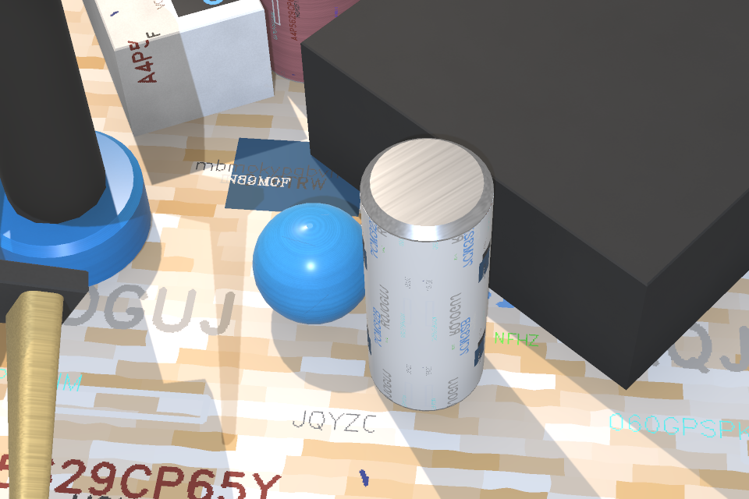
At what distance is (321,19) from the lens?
2.517ft

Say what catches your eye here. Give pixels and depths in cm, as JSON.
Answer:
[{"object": "ball", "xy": [310, 263], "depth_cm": 67.2}]

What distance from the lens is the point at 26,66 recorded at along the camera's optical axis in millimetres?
630

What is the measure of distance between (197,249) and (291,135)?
8.7 cm

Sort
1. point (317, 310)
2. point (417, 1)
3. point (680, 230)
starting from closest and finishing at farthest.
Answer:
point (680, 230) < point (317, 310) < point (417, 1)

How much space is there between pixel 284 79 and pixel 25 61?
209 mm

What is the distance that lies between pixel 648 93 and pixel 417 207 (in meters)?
0.160

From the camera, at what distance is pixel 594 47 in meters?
0.706

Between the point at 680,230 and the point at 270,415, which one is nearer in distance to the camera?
the point at 680,230

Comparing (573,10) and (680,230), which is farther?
(573,10)

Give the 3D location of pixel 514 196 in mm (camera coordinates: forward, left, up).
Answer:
(656, -61, 23)

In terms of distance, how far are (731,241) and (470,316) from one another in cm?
13.2

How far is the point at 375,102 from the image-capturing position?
69.6cm

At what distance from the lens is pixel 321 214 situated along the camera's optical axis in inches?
26.91

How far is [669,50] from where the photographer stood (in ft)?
2.309

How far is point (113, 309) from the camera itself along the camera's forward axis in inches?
28.44

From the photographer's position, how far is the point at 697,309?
2.291 feet

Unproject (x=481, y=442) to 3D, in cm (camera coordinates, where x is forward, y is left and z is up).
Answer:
(67.3, -4.8, -8.7)
